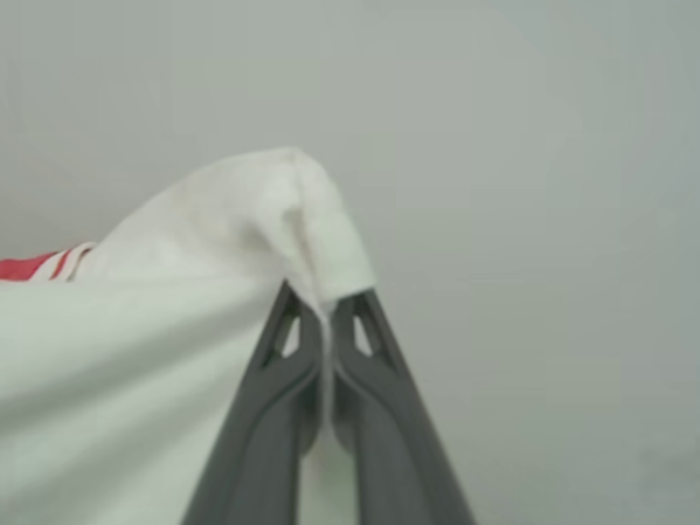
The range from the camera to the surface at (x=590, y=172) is 383 millimetres.
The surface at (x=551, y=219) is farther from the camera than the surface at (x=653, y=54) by 56 millimetres.
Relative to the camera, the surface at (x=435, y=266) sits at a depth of 412 millimetres.
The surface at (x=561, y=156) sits 380 millimetres from the camera.
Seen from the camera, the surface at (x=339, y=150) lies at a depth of 379 millimetres.
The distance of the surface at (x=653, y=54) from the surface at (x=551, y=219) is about 118 millimetres.
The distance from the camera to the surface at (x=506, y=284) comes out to 416 millimetres.
